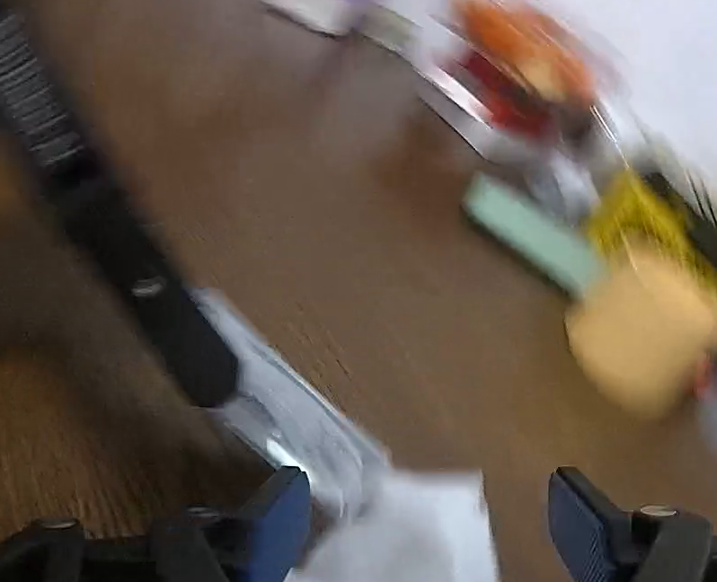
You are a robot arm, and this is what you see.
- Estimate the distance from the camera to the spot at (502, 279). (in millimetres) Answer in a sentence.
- The z-distance from the camera to the spot at (502, 279) is 487mm.
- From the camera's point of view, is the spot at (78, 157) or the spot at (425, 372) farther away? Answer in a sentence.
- Of the two, the spot at (425, 372) and the spot at (78, 157), the farther is the spot at (425, 372).
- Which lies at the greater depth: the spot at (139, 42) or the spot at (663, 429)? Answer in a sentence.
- Out of the spot at (139, 42) and the spot at (663, 429), the one further from the camera is the spot at (139, 42).
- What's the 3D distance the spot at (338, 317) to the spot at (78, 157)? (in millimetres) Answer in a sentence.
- The vector from the spot at (338, 317) to the spot at (78, 157) has a length of 225mm.
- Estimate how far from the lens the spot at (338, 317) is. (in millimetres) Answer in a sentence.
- From where the picture was taken, the spot at (338, 317) is about 347mm away.
